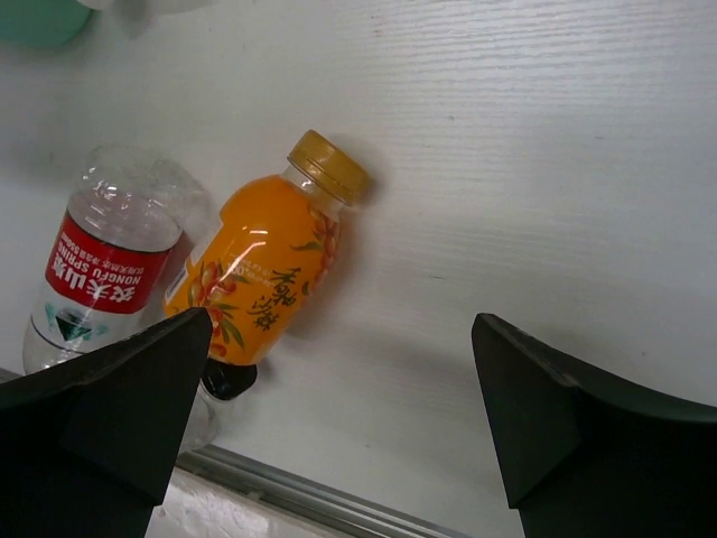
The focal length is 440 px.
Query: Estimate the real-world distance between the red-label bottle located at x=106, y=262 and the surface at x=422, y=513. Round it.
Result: 25cm.
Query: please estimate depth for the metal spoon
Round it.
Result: Metal spoon not visible.
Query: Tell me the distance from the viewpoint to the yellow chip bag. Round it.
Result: No yellow chip bag in this image.
